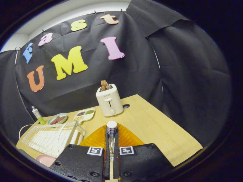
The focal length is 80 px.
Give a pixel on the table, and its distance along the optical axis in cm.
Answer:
[155, 126], 27.5 cm

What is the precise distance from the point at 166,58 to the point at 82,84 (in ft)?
2.811

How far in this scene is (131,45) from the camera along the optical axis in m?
0.719

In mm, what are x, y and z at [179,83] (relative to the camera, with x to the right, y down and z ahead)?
(532, -83, 600)

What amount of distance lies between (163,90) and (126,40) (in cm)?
76.1

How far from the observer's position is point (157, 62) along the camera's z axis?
78.4cm

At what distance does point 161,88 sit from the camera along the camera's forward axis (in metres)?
0.875

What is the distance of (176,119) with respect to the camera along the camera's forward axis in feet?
2.357

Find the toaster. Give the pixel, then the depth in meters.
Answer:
(109,101), 0.414 meters

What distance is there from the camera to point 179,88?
2.034ft

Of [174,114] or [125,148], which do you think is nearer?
[125,148]

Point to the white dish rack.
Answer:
[49, 139]

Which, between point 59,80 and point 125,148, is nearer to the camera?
point 125,148

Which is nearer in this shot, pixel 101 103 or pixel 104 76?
pixel 101 103

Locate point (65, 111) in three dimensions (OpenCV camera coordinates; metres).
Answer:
(-0.588, 0.248, 0.689)

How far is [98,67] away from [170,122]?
0.718 m

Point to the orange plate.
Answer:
(94, 139)

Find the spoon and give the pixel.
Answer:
(111, 129)

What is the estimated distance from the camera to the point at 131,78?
79.3 cm

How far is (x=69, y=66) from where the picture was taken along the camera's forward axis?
63.4 cm

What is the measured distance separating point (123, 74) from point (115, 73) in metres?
0.080

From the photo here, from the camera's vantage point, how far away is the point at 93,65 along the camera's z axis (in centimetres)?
68.9
